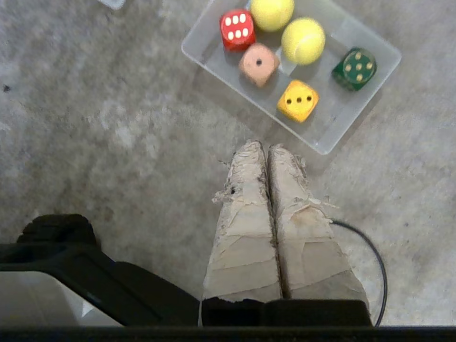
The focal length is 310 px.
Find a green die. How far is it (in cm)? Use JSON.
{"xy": [353, 72], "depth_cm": 44.4}
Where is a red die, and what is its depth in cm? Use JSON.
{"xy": [236, 26], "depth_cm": 44.4}
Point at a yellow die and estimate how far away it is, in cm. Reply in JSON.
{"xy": [298, 101], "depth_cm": 45.9}
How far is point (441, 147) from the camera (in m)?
0.498
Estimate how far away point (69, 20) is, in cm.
50.9
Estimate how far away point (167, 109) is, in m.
0.517
